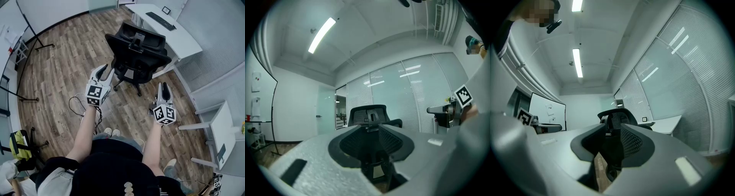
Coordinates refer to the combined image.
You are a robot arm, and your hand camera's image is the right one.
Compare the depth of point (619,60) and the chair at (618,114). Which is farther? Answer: point (619,60)
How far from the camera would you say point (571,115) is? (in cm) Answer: 249.0
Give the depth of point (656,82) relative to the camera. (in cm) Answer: 103.9
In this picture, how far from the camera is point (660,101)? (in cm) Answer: 97.7
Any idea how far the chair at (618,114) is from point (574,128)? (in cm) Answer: 304.3
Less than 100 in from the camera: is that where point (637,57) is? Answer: Yes
